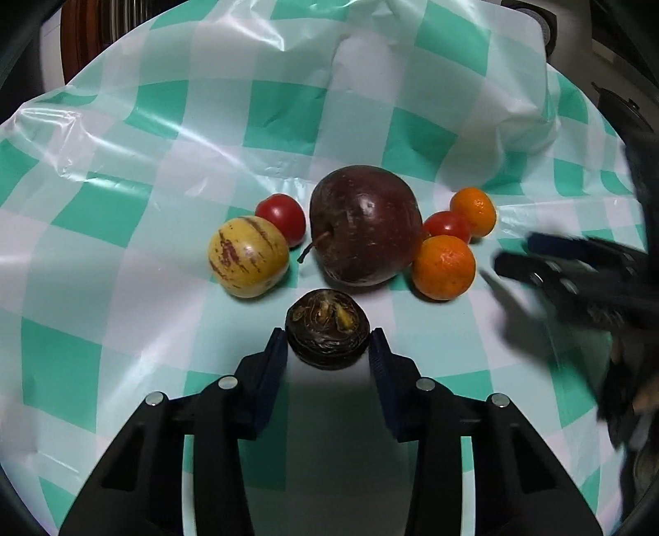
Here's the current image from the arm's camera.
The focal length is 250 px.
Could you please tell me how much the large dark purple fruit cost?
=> I'm sorry, but I can't tell the fruit's price from a photo.
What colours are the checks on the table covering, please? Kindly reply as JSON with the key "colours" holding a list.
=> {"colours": ["green", "white"]}
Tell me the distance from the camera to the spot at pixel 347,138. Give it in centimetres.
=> 17.6 centimetres
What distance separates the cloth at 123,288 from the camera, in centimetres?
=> 10.3 centimetres
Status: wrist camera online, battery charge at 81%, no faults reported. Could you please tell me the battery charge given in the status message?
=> The battery charge is 81%.
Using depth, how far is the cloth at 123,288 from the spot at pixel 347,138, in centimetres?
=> 18.3 centimetres
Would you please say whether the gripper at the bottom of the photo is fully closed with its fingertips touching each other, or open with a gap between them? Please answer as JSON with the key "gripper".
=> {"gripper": "open"}
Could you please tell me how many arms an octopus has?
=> Eight arms.
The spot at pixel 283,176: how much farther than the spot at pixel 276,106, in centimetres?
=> 2.9 centimetres
